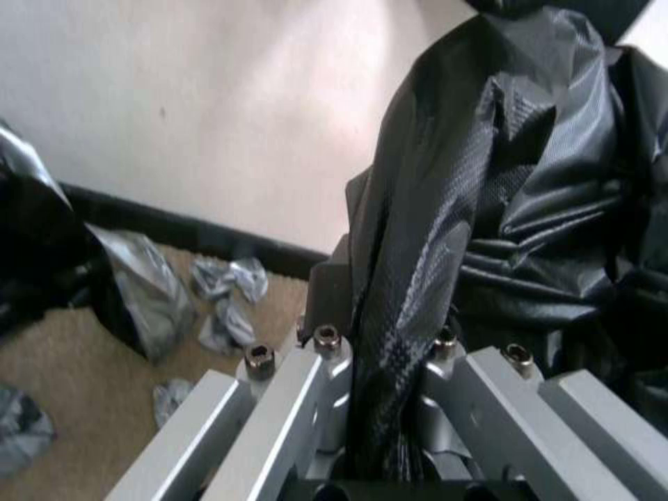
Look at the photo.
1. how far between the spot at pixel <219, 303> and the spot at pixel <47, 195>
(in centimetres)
23.7 centimetres
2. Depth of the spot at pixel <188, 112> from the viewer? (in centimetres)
37.6 centimetres
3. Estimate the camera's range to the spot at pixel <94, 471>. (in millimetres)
339 millimetres
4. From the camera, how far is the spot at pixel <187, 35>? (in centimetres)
32.7 centimetres
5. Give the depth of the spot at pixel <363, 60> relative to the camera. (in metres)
0.361 metres
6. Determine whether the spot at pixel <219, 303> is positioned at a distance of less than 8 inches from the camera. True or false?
false
